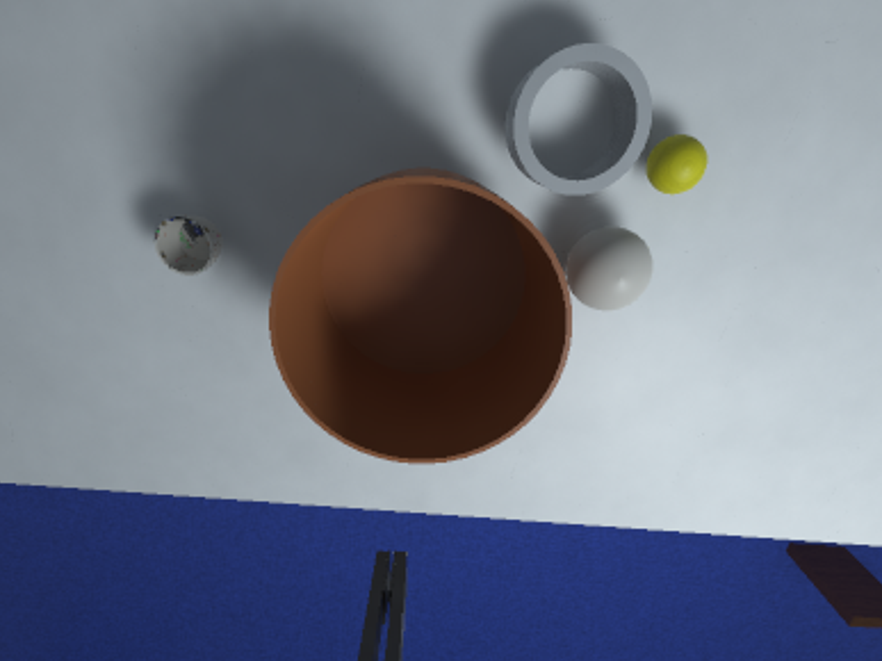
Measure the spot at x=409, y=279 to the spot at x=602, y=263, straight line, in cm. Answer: 16.0
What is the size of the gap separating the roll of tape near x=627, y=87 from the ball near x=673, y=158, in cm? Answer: 1.7
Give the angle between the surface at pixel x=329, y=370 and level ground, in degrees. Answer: 89
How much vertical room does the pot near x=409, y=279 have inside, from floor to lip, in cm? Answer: 14.0
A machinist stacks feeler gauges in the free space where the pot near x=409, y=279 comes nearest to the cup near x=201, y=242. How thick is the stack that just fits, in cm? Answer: 7.7
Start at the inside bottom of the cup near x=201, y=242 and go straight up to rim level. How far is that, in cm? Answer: 3.1
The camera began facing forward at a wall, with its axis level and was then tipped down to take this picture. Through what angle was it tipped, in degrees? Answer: 70
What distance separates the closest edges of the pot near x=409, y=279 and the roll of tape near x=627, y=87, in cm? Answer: 2.6
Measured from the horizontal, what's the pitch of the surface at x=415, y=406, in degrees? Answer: 89
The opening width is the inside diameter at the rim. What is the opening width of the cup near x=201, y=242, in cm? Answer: 4.2
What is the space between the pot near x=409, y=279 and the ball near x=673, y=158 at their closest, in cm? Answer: 10.2
